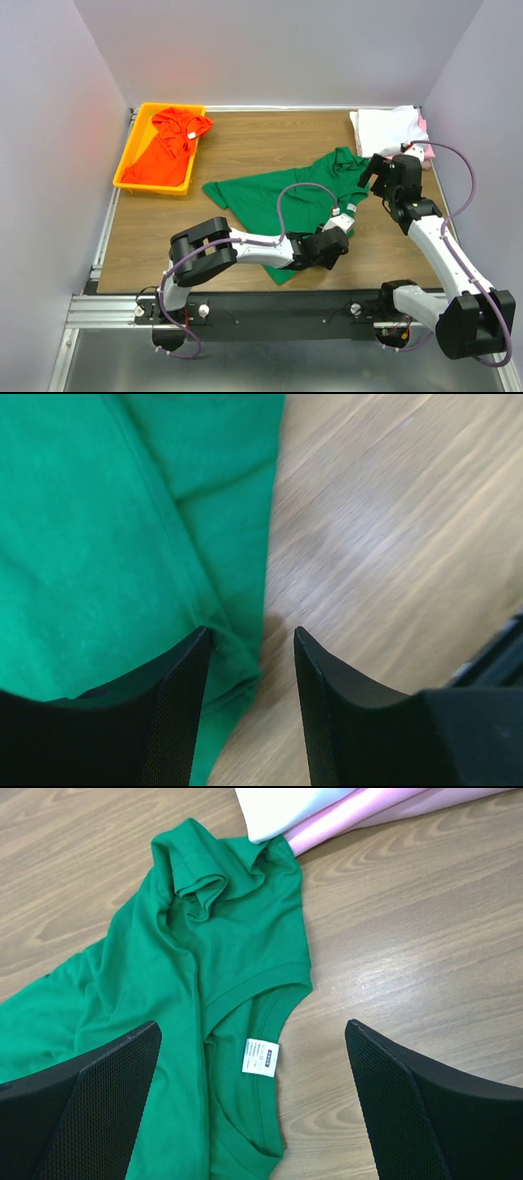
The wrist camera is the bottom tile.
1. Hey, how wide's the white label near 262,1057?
~0.030 m
